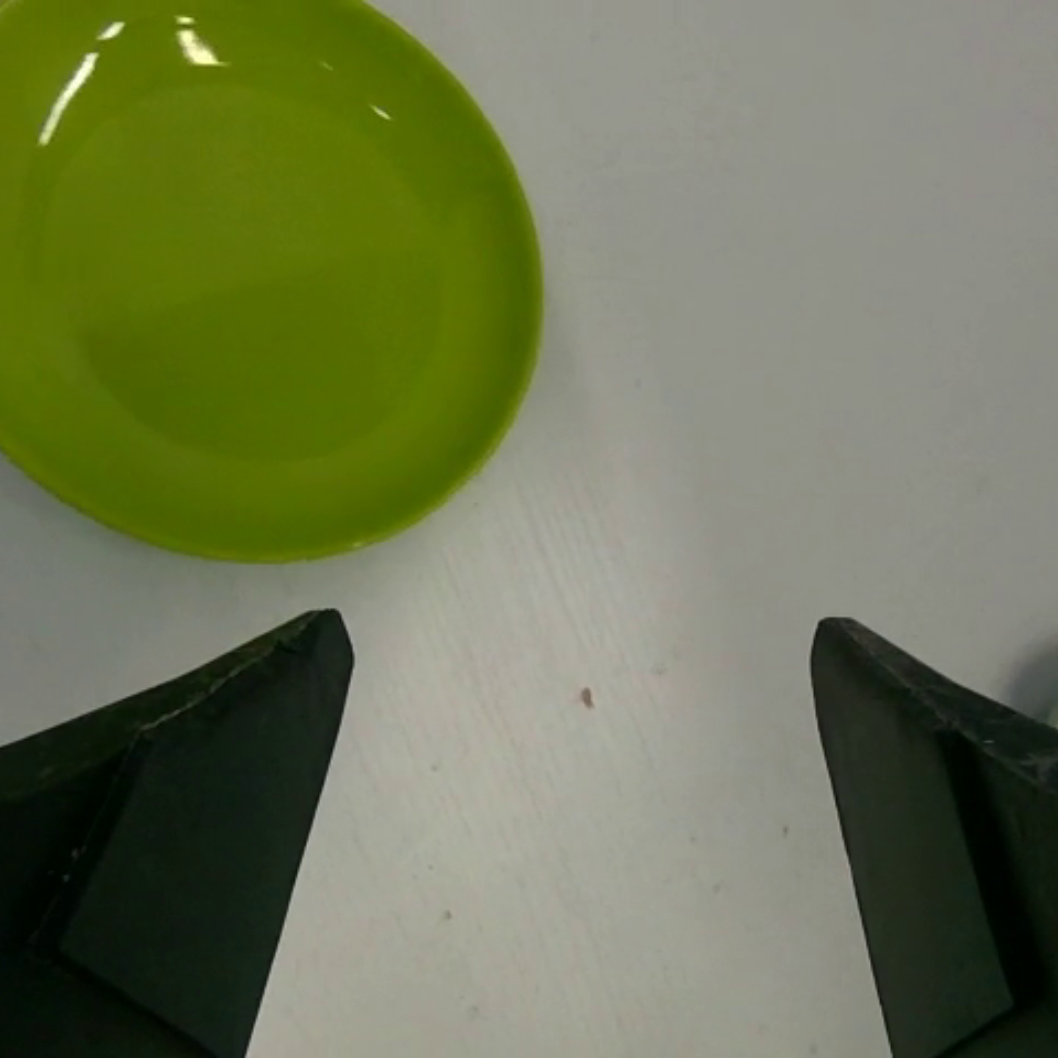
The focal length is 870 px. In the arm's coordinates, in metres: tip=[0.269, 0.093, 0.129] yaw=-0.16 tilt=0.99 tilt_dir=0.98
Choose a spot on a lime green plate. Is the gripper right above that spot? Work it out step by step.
Lime green plate: pixel (230, 265)
Going straight down, the gripper lands at: (373, 588)
Error right in the picture ≈ -0.038 m
Error up in the picture ≈ 0.086 m
Picture right, in the arm's axes = (cos(yaw), sin(yaw)) = (cos(-0.16), sin(-0.16)) = (0.987, -0.159)
Picture up, in the arm's axes = (-sin(yaw), cos(yaw)) = (0.159, 0.987)
Move = error right × picture right + error up × picture up = -0.038 × (0.987, -0.159) + 0.086 × (0.159, 0.987) = (-0.024, 0.091) m
New position = tip + move = (0.269, 0.093) + (-0.024, 0.091) = (0.245, 0.184) m
Distance to move = √((-0.024)² + 0.091²) = 0.094 m
Lined up (within 0.02 m)? 0.094 ≥ 0.02, so no
